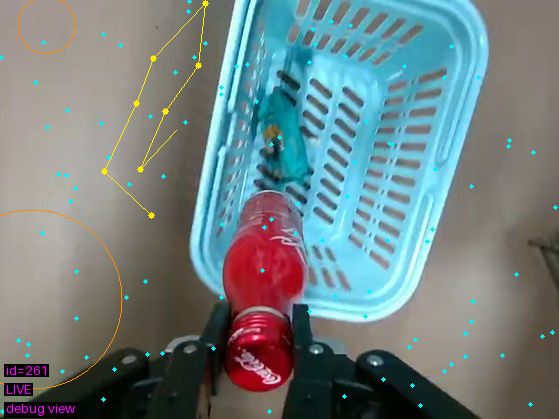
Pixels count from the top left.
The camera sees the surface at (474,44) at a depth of 310 millimeters.
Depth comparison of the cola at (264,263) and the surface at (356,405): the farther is the cola at (264,263).
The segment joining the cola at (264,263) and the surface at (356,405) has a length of 93 millimeters.
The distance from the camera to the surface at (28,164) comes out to 460 millimeters.
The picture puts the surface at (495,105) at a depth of 500 millimeters.
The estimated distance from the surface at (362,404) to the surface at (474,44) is 338 millimeters.
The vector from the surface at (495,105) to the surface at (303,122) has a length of 290 millimeters.
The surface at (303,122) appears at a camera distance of 480 millimeters.
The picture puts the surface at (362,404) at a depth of 97 millimeters.
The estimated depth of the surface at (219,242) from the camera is 366 millimeters.
